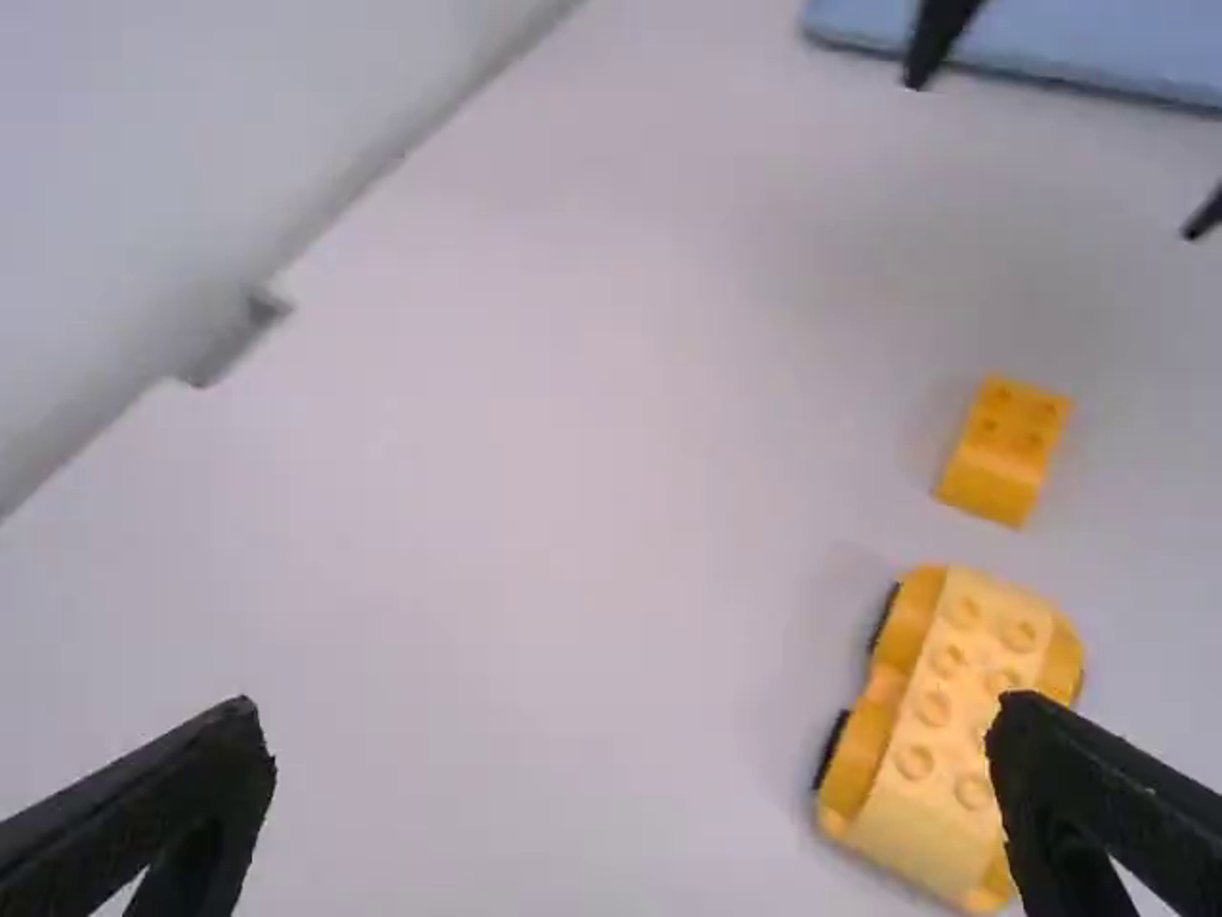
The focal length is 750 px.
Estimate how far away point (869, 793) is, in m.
0.206
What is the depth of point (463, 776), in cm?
25.3
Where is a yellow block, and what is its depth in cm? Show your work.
Pixel: (995, 472)
Edges: (977, 515), (1031, 387)
Span in the image = √((1031 − 977)² + (515 − 387)²) = 139 px
Real span ≈ 5.4 cm
Distance = focal length × real span ÷ span in the image = 750 × 5.4 ÷ 139 = 29.1 cm
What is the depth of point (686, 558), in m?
0.288
